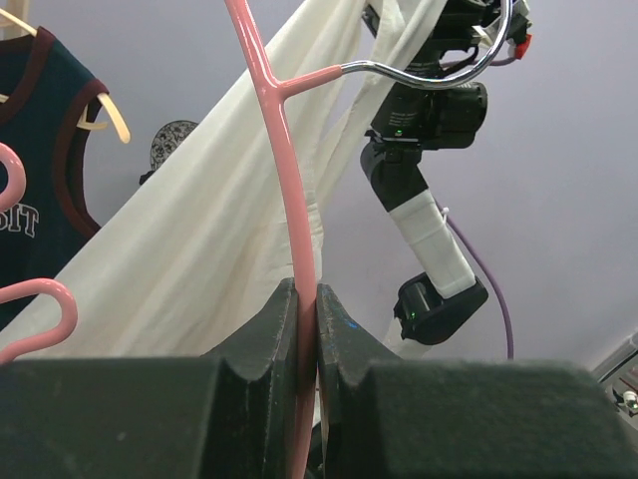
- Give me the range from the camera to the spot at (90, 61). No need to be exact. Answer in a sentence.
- By my estimate, the spot at (90, 61) is 0.77 m from the camera.
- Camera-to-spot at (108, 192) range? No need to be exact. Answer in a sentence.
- The picture puts the spot at (108, 192) at a depth of 0.97 m.
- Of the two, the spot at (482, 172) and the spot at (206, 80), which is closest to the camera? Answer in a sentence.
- Comparing the spot at (482, 172) and the spot at (206, 80), the smaller distance from the camera belongs to the spot at (482, 172).
